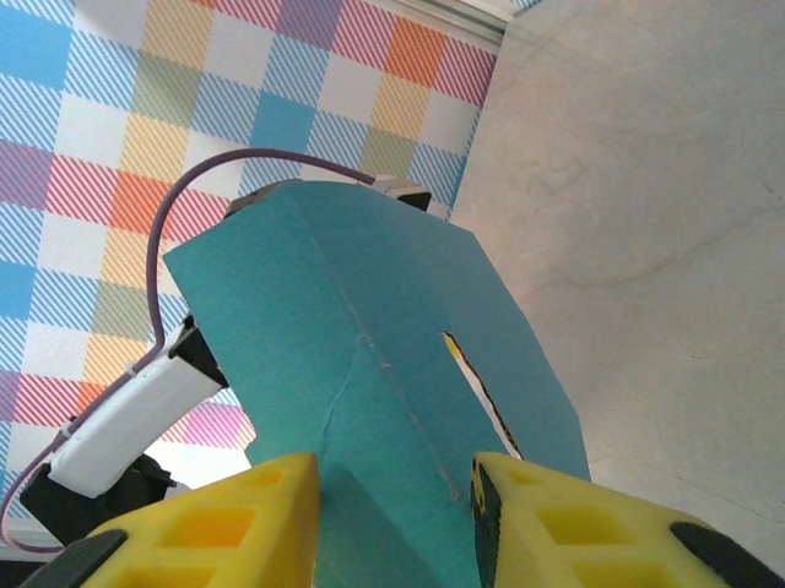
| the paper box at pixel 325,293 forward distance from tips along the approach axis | 0.9 inches. |
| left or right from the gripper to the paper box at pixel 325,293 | Left. |
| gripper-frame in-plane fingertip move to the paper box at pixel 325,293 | 0.6 inches to the left and 1.1 inches up. |
